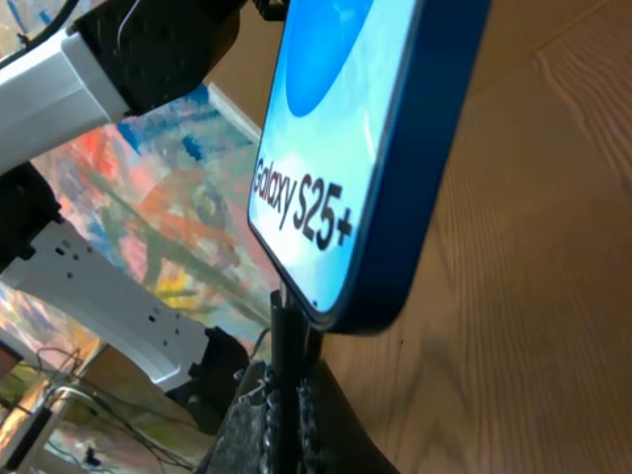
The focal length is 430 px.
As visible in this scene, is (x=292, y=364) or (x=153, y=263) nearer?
(x=292, y=364)

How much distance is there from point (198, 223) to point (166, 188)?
0.12 m

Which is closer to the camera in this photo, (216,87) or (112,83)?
(112,83)

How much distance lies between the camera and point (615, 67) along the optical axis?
55.6 cm

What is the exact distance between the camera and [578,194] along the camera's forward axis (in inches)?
18.15

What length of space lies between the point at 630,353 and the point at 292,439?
35.2cm

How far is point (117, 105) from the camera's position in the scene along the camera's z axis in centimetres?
22.7

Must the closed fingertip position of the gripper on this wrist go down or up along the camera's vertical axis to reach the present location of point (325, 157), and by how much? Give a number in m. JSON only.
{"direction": "up", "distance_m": 0.046}

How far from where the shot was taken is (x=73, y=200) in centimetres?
114.6

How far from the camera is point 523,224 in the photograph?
486 millimetres

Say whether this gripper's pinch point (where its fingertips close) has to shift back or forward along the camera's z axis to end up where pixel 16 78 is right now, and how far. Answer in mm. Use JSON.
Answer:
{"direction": "forward", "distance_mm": 129}

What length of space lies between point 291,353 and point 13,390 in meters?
2.54

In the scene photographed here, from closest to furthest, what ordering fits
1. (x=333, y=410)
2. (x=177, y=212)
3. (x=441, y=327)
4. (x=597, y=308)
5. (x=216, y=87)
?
1. (x=333, y=410)
2. (x=597, y=308)
3. (x=441, y=327)
4. (x=216, y=87)
5. (x=177, y=212)

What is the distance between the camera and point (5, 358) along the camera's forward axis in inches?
55.96

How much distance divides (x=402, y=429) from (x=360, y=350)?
129mm

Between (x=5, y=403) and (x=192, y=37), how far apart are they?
8.339ft

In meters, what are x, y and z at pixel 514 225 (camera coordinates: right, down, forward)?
(0.217, -0.013, 0.494)

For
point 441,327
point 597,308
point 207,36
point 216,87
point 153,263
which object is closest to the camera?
point 207,36

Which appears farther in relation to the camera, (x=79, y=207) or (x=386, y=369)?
(x=79, y=207)

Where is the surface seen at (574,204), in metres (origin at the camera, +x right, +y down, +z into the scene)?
(0.260, -0.033, 0.456)

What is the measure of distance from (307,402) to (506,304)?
1.325ft

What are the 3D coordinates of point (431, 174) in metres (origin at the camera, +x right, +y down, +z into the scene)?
(0.013, -0.007, 0.049)

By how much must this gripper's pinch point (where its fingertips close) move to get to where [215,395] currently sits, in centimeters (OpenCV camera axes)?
(-9.4, 12.7, 33.3)

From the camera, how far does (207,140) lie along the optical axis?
37.63 inches

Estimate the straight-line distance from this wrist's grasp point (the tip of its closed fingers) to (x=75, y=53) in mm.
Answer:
207

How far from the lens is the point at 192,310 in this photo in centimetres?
136.6

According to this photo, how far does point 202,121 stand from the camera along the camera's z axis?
3.045ft
